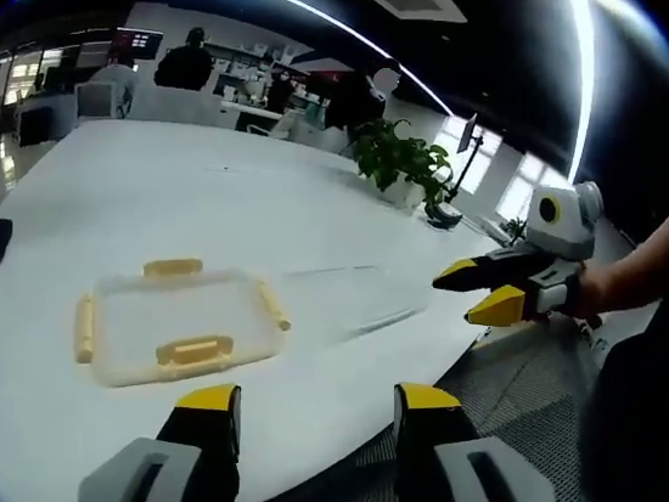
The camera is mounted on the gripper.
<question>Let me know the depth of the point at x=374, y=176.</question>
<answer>Approximately 95.4 centimeters</answer>
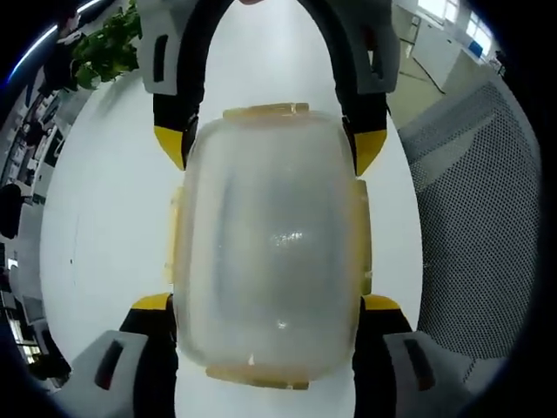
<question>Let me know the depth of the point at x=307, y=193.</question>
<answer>Approximately 14.4 centimeters</answer>
